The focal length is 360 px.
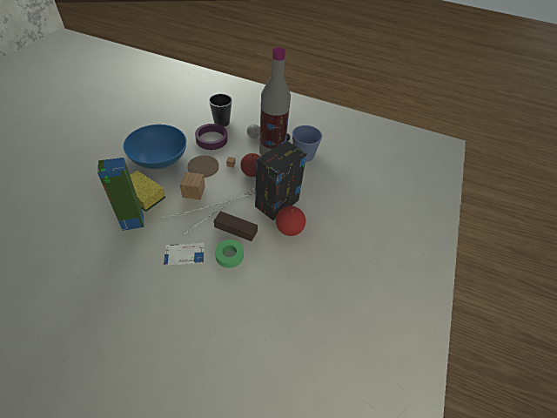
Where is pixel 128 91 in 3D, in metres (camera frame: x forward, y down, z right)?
(1.205, -0.396, -0.505)

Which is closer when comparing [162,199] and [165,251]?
[165,251]

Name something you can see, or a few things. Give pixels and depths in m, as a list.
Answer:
- coaster [204,165]: 0.990 m
- box [278,178]: 0.783 m
- block [236,225]: 0.834 m

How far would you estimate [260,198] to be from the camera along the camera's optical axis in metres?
0.87

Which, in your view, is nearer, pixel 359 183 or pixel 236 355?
pixel 236 355

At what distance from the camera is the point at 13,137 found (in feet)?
3.34

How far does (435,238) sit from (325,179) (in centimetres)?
31.9

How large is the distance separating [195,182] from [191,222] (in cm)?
10.1

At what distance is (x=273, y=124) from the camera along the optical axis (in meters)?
0.94

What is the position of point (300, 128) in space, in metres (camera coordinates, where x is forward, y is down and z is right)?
(1.022, -0.229, 0.063)

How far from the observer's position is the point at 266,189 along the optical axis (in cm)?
82.7

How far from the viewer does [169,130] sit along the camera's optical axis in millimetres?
1021

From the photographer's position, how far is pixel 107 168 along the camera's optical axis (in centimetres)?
70.5

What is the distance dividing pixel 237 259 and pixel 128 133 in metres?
0.56

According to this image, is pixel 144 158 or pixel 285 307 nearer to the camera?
pixel 285 307

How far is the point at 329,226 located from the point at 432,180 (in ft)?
1.19

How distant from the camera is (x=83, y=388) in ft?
2.03

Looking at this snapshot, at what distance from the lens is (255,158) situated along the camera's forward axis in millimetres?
942
